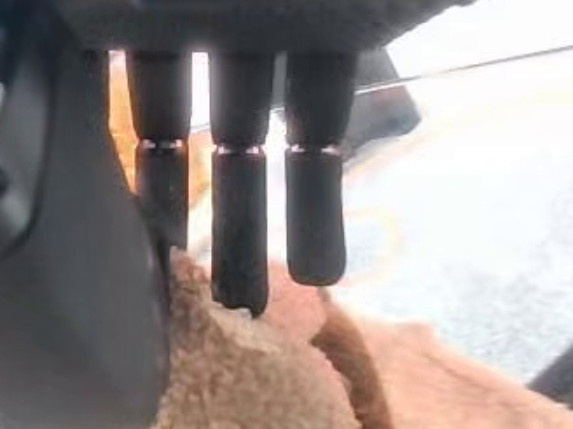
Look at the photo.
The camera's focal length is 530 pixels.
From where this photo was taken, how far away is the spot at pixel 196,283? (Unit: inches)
4.1 in
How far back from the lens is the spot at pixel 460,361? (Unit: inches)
5.6 in
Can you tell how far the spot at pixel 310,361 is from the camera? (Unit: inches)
4.0 in
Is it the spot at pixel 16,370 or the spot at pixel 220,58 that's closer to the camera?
the spot at pixel 16,370
